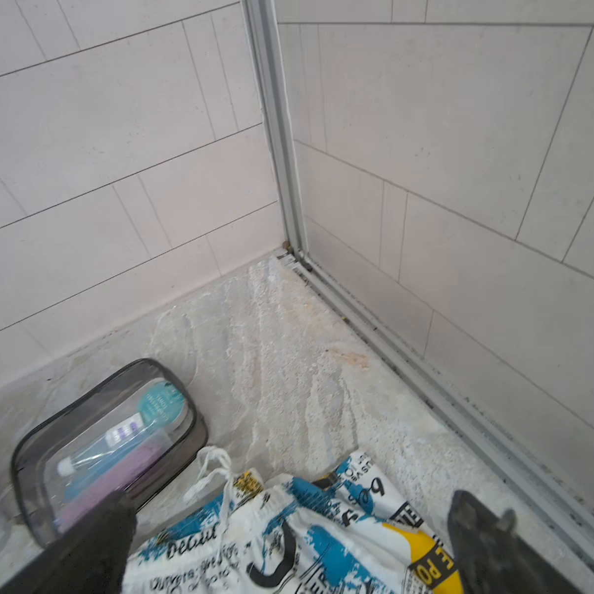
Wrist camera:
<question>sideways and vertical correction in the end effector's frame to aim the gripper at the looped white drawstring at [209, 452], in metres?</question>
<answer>Left 0.081 metres, then down 0.215 metres.</answer>
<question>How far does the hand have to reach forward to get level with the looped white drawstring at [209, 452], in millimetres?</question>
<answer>~219 millimetres.</answer>
